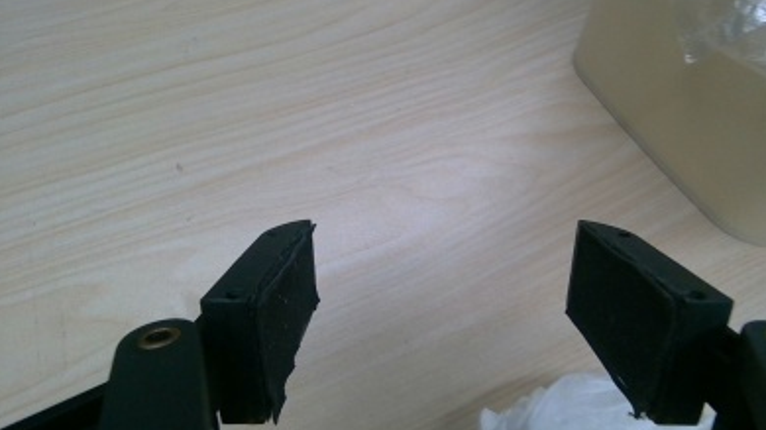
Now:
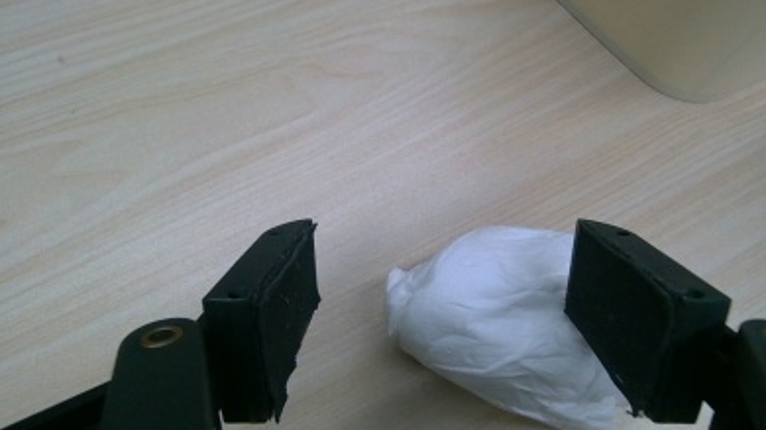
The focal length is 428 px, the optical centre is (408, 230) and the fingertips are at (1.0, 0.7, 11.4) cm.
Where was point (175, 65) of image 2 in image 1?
[278, 178]
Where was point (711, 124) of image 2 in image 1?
out of view
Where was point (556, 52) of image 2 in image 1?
[628, 185]
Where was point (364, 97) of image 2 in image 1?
[450, 222]
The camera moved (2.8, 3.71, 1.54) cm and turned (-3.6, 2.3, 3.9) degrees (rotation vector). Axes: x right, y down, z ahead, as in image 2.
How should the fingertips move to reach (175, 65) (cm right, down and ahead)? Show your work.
Match in image 1: (278, 178)
Lens distortion: small
Without the rotation = (278, 178) rotated by (3.6, -2.3, -3.9) degrees = (253, 159)
Parallax in y = 159 - 65 = 94 px
Pixels from centre = 159 - 230 = -71 px
Depth = (focal length * move down - pixels from centre * move ahead) / parallax = (428 * 3.71 - (-71) * 1.54) / 94 = (1587.88 - (-109.34)) / 94 = 1697.22 / 94 = 18.1 cm
Right of the camera = (x - centre x) * depth / focal length = (175 - 408) * 18.1 / 428 = -9.9 cm
Down from the camera = (y - centre y) * depth / focal length = (65 - 230) * 18.1 / 428 = -7.0 cm
From the fingertips = (right, down, depth) - fingertips = (-9.9, -7.0, 18.1) - (1.0, 0.7, 11.4) = (-10.9, -7.7, 6.7) cm
Is that point where the fingertips would close? no
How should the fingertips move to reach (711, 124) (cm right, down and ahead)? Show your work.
Match in image 1: out of view, so can't triangulate
Depth: about 16.9 cm
Right of the camera = (x - centre x) * depth / focal length = (711 - 408) * 16.9 / 428 = 12.0 cm
Down from the camera = (y - centre y) * depth / focal length = (124 - 230) * 16.9 / 428 = -4.2 cm
From the fingertips = (right, down, depth) - fingertips = (12.0, -4.2, 16.9) - (1.0, 0.7, 11.4) = (11.0, -4.9, 5.5) cm
Is that point where the fingertips would close? no
